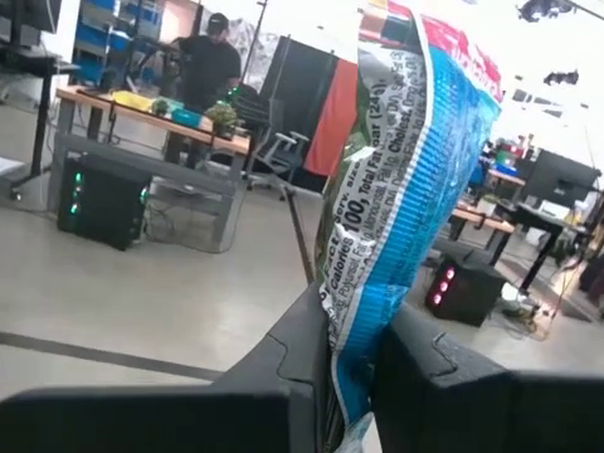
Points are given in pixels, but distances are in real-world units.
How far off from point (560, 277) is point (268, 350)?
556.1 cm

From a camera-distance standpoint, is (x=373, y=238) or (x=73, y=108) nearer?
(x=373, y=238)

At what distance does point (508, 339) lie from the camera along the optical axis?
3338 millimetres

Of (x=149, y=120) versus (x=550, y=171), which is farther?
(x=550, y=171)

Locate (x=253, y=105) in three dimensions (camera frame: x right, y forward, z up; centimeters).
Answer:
(-40.1, 339.5, 100.9)

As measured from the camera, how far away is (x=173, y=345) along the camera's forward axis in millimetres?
2044

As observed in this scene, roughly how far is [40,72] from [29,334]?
1724 millimetres

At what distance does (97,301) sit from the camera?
7.156 ft

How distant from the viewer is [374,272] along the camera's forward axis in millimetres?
79

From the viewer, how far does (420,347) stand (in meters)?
0.068

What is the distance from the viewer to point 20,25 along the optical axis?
99.52 inches

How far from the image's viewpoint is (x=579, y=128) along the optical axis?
166.51 inches

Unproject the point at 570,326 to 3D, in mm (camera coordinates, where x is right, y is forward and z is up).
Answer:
(2691, 4036, -1002)

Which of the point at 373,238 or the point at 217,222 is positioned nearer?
the point at 373,238

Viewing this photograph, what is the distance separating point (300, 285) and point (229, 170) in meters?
1.006

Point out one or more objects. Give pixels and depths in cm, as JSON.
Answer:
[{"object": "blue granola bar", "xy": [399, 189], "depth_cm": 7.6}]

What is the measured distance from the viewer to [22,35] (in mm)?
2606

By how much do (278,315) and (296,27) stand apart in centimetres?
336.0
